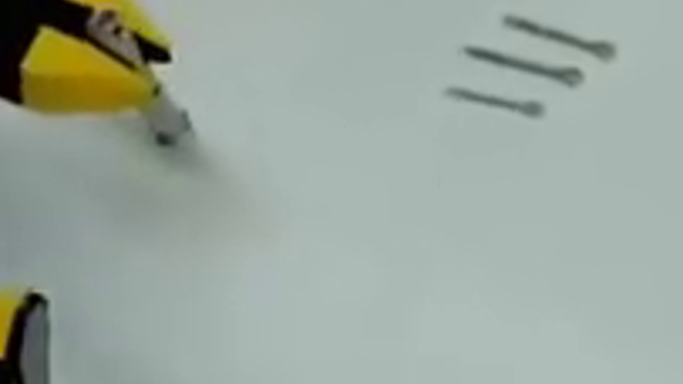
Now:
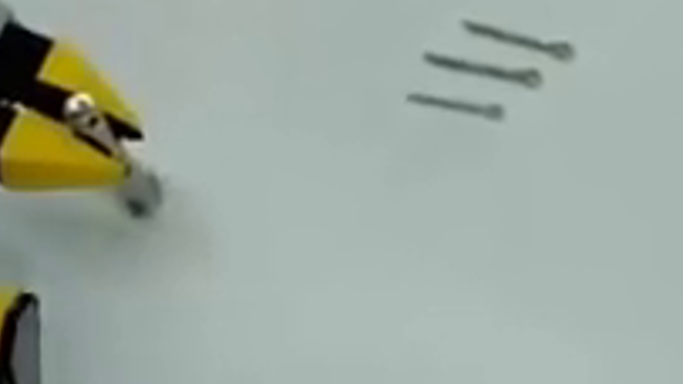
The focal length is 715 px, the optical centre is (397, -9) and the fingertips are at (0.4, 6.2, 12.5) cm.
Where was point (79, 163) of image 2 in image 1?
[104, 77]
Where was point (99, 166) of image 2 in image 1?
[125, 82]
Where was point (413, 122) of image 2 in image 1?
[449, 114]
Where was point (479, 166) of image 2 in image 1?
[514, 161]
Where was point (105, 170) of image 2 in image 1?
[132, 87]
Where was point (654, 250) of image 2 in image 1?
out of view
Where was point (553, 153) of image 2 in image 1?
[588, 151]
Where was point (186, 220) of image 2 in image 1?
[215, 174]
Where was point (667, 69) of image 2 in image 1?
out of view
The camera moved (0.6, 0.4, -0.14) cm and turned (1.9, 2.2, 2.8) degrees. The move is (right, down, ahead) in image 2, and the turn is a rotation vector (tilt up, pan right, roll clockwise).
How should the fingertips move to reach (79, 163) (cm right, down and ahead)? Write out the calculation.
Same point in image 1: (104, 77)
Lens distortion: too large to triangulate
Estimated depth ≈ 23.1 cm
Right of the camera ≈ -11.3 cm
Down from the camera ≈ 6.1 cm
From the fingertips = (right, down, depth) - fingertips = (-11.3, 6.1, 23.1) - (0.4, 6.2, 12.5) = (-11.7, -0.1, 10.6) cm
Between the fingers? no
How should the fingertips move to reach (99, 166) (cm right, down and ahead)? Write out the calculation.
Same point in image 1: (125, 82)
Lens distortion: too large to triangulate
Estimated depth ≈ 23.5 cm
Right of the camera ≈ -10.7 cm
Down from the camera ≈ 6.3 cm
From the fingertips = (right, down, depth) - fingertips = (-10.7, 6.3, 23.5) - (0.4, 6.2, 12.5) = (-11.1, 0.1, 11.0) cm
Between the fingers? no
